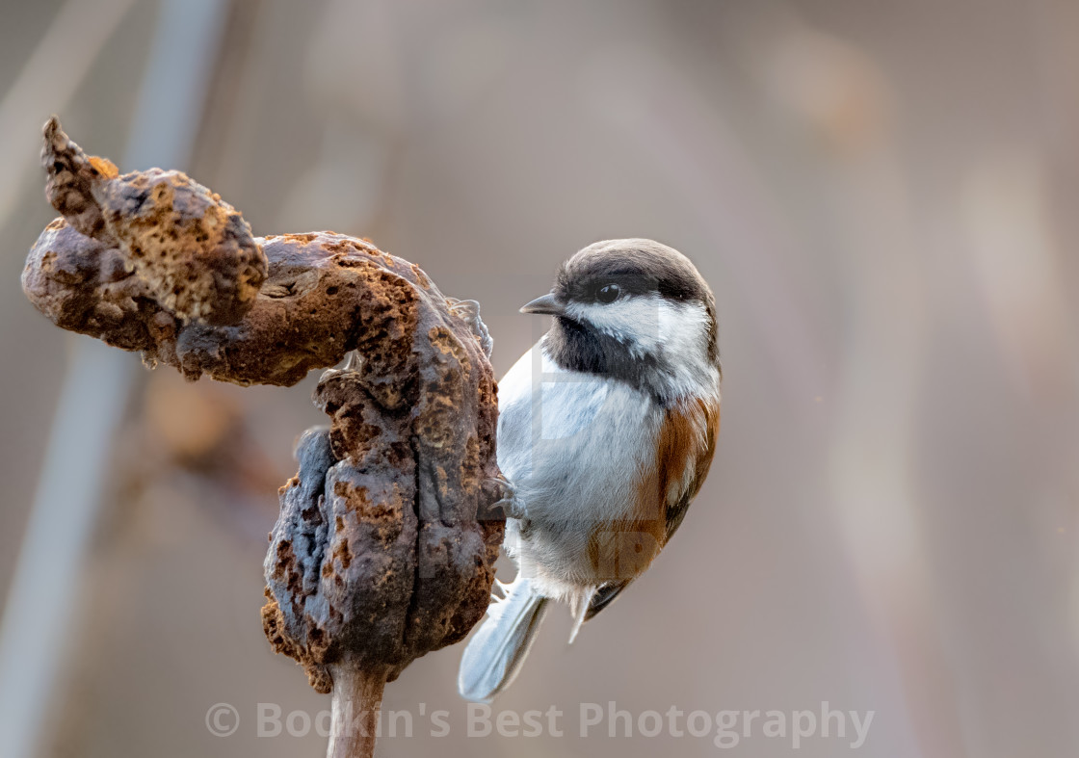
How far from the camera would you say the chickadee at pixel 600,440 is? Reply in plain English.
The chickadee at pixel 600,440 lies at roughly 19.5 cm from the camera.

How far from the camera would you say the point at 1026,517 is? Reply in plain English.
The point at 1026,517 has a depth from the camera of 27.0 cm.

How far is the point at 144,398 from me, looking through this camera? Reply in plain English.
The camera is separated from the point at 144,398 by 18.9 cm.

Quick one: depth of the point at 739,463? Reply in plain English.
The distance from the camera to the point at 739,463 is 27.6 cm.

